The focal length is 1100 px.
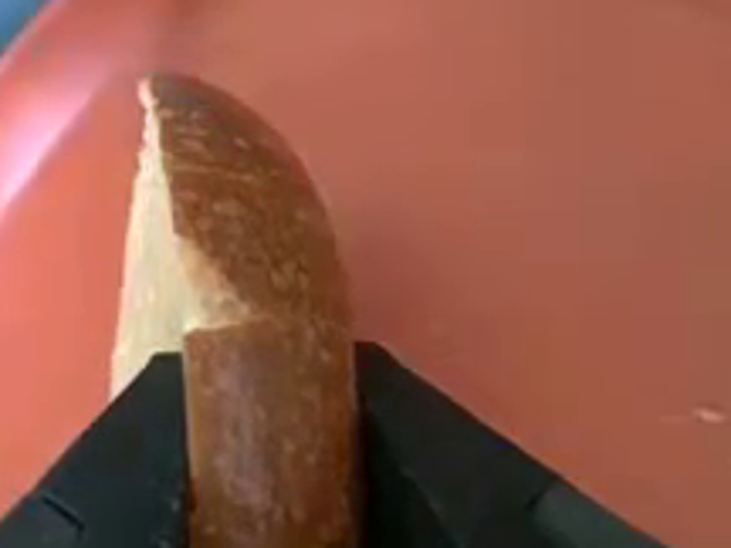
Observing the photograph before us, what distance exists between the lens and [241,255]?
0.093 m

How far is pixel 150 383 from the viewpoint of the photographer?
0.090 metres

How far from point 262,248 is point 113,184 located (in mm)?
95

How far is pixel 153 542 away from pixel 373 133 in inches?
4.32

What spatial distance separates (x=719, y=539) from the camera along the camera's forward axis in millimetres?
129

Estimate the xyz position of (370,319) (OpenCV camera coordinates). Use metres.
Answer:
(0.000, 0.006, 0.160)

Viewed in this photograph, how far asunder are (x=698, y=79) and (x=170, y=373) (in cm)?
7.7

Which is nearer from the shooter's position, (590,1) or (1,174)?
(590,1)

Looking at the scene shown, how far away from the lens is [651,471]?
135 millimetres

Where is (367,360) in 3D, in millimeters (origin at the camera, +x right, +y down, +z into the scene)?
(0, 7, 99)

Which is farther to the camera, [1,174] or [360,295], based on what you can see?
[1,174]

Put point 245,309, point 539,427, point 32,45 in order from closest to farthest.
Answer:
point 245,309 → point 539,427 → point 32,45

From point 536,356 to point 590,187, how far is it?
2.2 cm

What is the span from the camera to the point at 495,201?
154mm

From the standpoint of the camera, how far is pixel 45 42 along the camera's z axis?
0.180 m

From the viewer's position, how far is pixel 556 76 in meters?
0.151

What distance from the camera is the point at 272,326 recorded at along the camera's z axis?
0.283 feet

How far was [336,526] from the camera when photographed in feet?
0.276

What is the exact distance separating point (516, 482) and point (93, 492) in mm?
28

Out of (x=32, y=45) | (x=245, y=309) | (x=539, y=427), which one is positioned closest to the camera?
(x=245, y=309)

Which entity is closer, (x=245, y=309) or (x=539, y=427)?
(x=245, y=309)

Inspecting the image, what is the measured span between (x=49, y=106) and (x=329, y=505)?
0.124 metres

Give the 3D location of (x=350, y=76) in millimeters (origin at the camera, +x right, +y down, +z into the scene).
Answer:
(-3, -31, 171)
